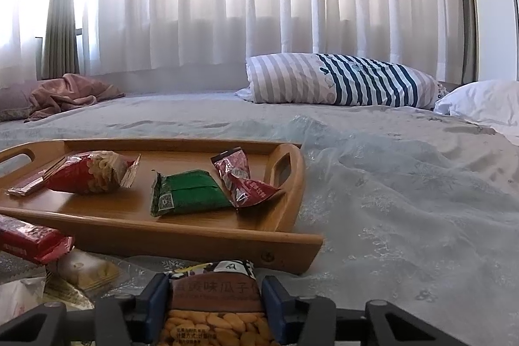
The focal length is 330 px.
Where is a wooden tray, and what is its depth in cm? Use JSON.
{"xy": [114, 223], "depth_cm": 20.1}
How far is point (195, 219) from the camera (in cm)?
24.7
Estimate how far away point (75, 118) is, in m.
0.920
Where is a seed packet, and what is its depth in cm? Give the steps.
Pixel: (189, 191)
Endpoints: (152, 195), (220, 188)
Size in pixels = √((220 − 152)² + (195 − 188)²) = 68 px
True size ≈ 5.5 cm
Depth = focal length × true size / size in pixels = 330 × 5.5 / 68 = 26.7 cm
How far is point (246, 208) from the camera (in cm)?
25.9
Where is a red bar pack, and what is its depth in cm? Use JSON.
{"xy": [247, 191], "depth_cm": 25.2}
